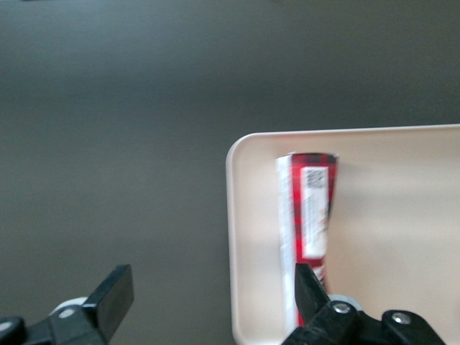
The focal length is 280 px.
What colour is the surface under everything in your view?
It is dark grey.
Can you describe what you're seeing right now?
I see a dark grey surface with a pale tray holding a long packaged item, and the black fingers of my gripper at the bottom edge.
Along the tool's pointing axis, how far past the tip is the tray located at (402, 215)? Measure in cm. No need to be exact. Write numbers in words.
sixteen centimetres
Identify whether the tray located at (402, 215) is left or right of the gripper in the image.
right
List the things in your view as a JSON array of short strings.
["pale cream tray", "red and white package", "black gripper fingers", "dark grey surface"]
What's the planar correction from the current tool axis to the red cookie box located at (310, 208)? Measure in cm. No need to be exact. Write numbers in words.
right: eight centimetres / up: one centimetre
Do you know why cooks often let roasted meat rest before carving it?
Resting helps the meat hold on to its juices, so less runs out when it is cut.
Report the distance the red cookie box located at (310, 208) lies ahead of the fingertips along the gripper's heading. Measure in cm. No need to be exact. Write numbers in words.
seven centimetres
